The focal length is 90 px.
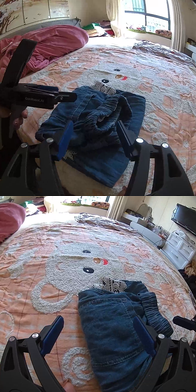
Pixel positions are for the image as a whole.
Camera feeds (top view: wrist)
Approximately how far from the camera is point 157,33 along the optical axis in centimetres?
171.2

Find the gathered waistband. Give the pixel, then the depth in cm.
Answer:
[104,114], 15.1 cm

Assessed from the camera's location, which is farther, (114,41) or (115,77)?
(114,41)

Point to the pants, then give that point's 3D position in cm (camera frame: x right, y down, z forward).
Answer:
(92,114), at (-0.8, 2.7, 14.5)

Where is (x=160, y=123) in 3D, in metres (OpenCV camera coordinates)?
(0.155, 0.063, 0.185)

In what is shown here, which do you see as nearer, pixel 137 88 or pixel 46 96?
pixel 46 96

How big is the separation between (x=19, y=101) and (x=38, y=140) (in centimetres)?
9.3

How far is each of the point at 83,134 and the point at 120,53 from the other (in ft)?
2.22

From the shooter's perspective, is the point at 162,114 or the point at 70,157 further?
the point at 162,114

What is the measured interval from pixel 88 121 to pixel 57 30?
2.923 ft

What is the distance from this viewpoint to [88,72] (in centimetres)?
41.5

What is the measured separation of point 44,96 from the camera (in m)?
0.10

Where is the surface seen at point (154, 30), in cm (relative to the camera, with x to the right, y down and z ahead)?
(166.1, -193.5, 174.9)

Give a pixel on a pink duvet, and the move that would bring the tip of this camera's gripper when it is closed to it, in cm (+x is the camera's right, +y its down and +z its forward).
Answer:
(47, 44), offset (-42.8, -51.0, 48.5)

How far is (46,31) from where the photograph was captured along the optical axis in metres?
0.58

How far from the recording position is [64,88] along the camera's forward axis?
0.34 m

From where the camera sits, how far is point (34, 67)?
547mm

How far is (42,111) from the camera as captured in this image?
244 millimetres

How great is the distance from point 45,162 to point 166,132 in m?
0.23

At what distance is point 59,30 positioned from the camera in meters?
0.63
